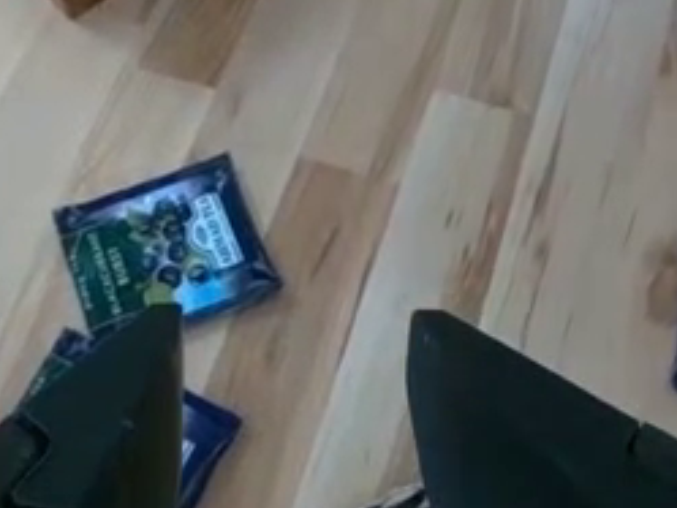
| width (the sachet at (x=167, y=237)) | 74 mm |
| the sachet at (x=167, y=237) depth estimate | 352 mm |
